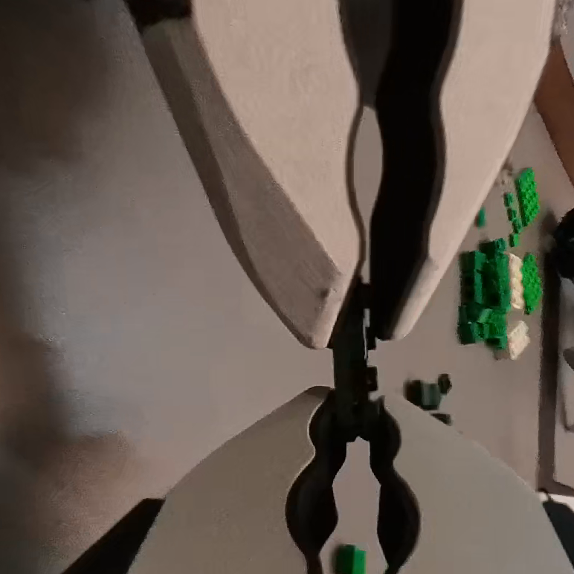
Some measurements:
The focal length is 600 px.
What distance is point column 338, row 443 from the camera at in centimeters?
12.0
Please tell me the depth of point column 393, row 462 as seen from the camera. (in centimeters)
9.7
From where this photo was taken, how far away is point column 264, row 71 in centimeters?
9.2
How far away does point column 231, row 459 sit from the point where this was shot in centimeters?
10.1
